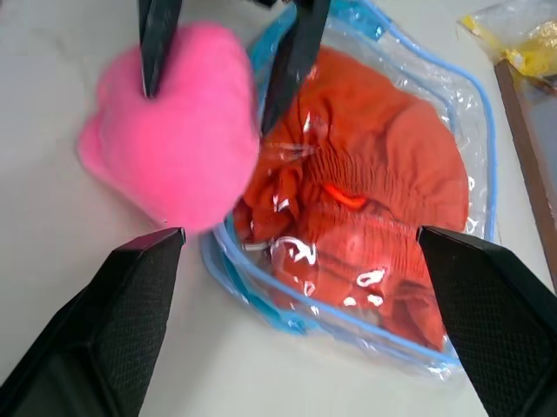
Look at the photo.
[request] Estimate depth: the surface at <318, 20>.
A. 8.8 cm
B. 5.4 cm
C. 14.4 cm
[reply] C.
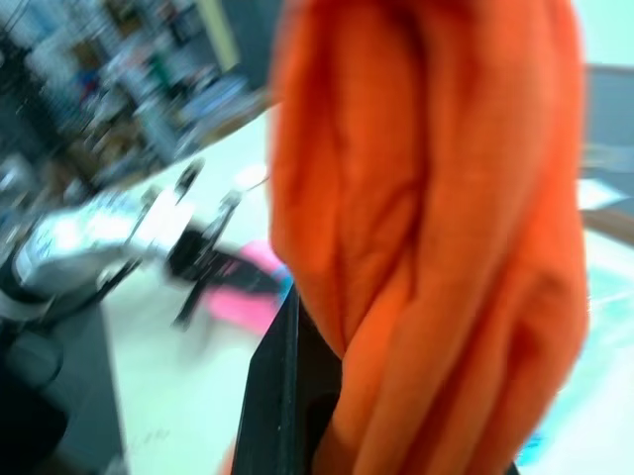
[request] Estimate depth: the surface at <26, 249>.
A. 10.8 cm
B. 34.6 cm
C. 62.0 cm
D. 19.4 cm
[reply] B.
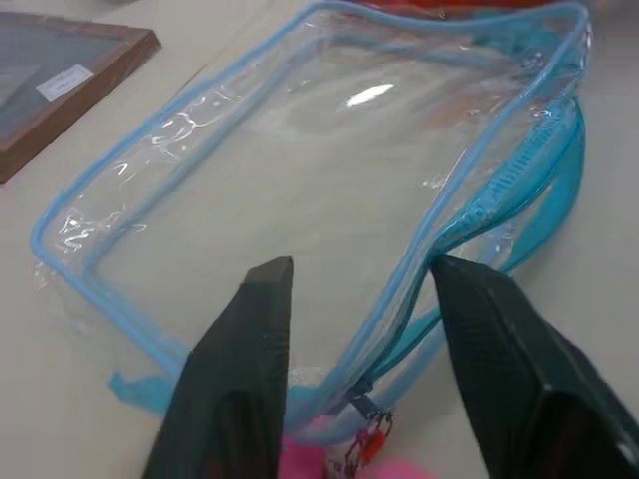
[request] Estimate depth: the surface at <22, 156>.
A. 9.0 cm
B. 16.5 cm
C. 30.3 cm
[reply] C.
